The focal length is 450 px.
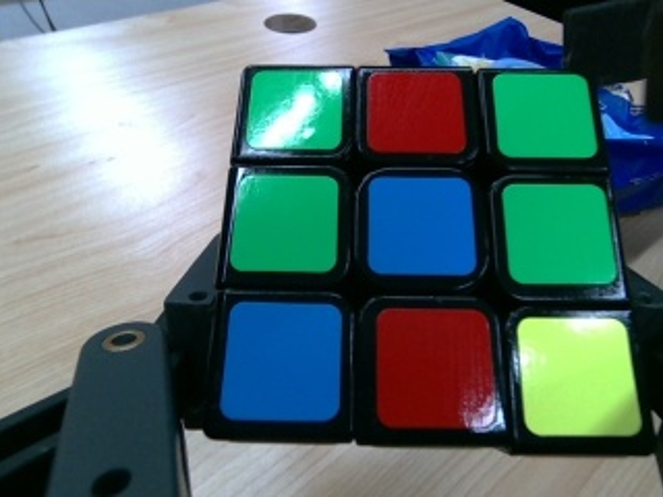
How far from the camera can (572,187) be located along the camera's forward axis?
0.245 feet

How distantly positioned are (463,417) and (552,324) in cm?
2.0

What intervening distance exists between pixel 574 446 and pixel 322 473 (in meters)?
0.110

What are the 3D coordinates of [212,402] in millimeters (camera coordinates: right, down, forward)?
(-19, 24, 72)

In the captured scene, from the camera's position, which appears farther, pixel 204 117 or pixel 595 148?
pixel 204 117

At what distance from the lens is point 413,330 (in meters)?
0.070

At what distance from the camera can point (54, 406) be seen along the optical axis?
71 mm

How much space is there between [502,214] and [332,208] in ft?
0.093

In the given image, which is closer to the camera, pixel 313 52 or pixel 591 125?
pixel 591 125

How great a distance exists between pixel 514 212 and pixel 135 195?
0.734 feet

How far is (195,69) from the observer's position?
0.354 metres

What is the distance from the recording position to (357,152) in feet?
0.261

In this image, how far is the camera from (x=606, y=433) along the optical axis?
0.213 feet

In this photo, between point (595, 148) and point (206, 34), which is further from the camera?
point (206, 34)

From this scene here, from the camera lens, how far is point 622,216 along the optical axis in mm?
254

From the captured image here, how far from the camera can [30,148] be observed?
27.5 cm

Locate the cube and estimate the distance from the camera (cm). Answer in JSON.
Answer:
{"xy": [423, 249], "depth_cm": 7.4}

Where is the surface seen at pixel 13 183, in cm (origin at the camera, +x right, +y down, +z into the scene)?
(-17.4, -3.6, 25.2)
